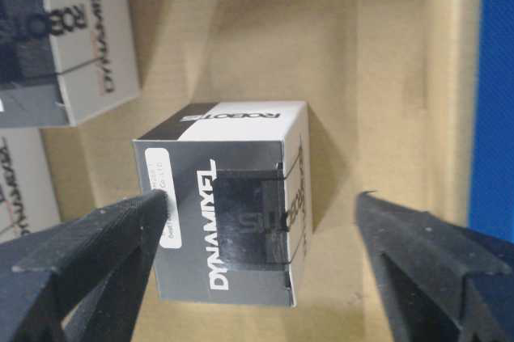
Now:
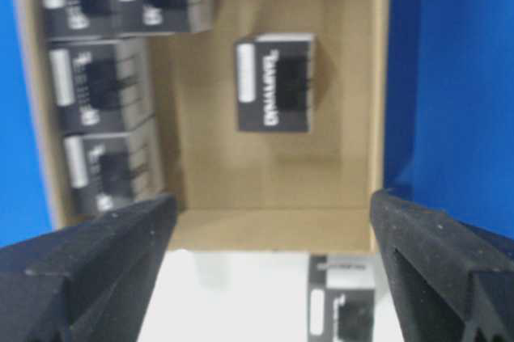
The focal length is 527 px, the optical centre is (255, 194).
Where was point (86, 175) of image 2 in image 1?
out of view
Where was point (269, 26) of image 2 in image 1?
[223, 91]
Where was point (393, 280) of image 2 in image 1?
on the gripper
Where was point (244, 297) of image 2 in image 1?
out of view
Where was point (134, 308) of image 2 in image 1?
on the gripper
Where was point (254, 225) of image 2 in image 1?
out of view
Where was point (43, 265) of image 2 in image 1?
on the gripper
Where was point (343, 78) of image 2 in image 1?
[360, 175]
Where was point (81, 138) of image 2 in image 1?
out of view
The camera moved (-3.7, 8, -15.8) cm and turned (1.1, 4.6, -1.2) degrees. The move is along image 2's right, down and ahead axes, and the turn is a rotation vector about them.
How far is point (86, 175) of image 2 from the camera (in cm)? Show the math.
Same point in image 1: out of view, so can't triangulate
Depth: about 36.6 cm
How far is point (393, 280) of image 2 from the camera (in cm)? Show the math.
Same point in image 1: it moves with the camera, so can't triangulate
Depth: about 13.4 cm
